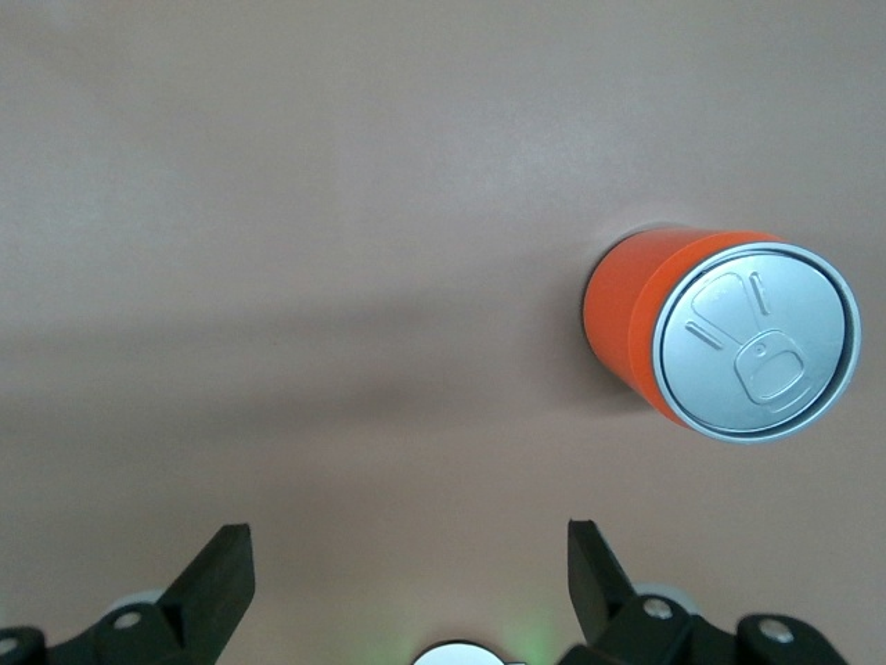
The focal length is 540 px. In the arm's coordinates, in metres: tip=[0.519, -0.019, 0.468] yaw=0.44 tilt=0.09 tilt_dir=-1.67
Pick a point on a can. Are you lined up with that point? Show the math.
Can: pixel (730, 326)
Where the gripper would land: (450, 309)
Offset right in the picture ~ 0.226 m
Offset up in the picture ~ 0.014 m (measured in the arm's xy plane; from this camera angle, the point appears below the landing spot)
Picture right, in the arm's axes = (cos(yaw), sin(yaw)) = (cos(0.44), sin(0.44)) = (0.905, 0.426)
Picture up, in the arm's axes = (-sin(yaw), cos(yaw)) = (-0.426, 0.905)
Move = offset right * picture right + offset up * picture up = 0.226 * (0.905, 0.426) + 0.014 * (-0.426, 0.905) = (0.199, 0.109) m
New position = tip + move = (0.519, -0.019) + (0.199, 0.109) = (0.718, 0.090) m
Length of the move = sqrt(0.199**2 + 0.109**2) = 0.227 m
Lined up (within 0.02 m)? 0.227 >= 0.02, so no
